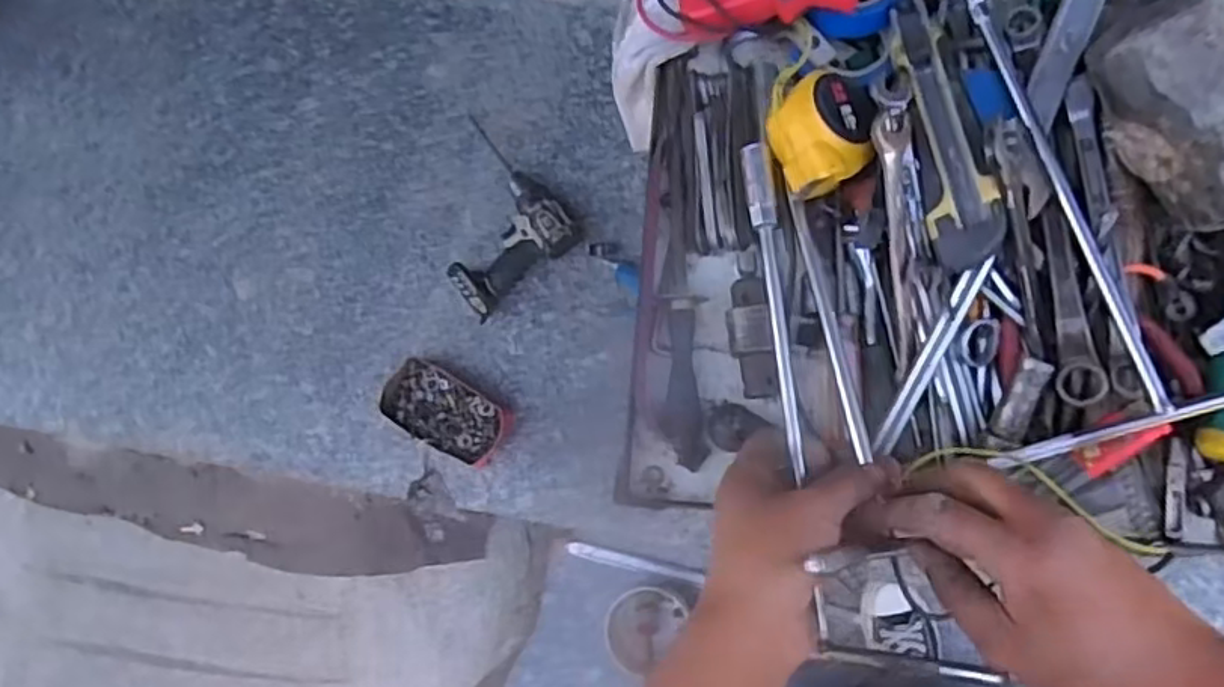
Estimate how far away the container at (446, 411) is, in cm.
124.4
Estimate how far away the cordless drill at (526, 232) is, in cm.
125.9
